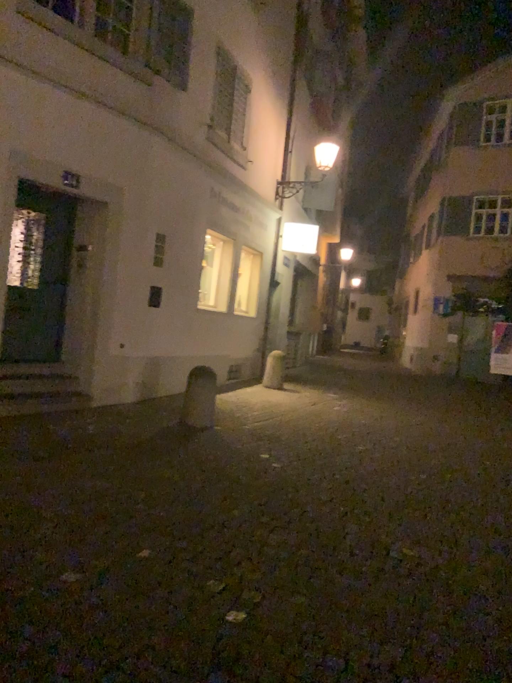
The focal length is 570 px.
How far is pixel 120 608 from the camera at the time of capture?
8.78ft

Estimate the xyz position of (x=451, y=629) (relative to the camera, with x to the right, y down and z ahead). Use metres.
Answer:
(1.00, 1.51, 2.92)

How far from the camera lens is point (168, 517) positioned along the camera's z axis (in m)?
3.81

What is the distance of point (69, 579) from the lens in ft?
9.36

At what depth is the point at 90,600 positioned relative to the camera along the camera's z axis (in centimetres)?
271

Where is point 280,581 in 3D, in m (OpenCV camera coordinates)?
(0.14, 1.37, 3.17)

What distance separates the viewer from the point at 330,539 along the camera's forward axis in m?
3.88

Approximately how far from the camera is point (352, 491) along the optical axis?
16.2 ft

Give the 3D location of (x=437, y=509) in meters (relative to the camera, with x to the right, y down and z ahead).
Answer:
(1.51, 1.46, 4.74)

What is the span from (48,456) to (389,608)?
115 inches

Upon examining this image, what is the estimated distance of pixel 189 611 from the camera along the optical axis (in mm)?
2752

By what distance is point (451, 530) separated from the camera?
14.1 ft

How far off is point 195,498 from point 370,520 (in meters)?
1.34

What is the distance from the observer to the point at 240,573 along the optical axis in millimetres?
3195
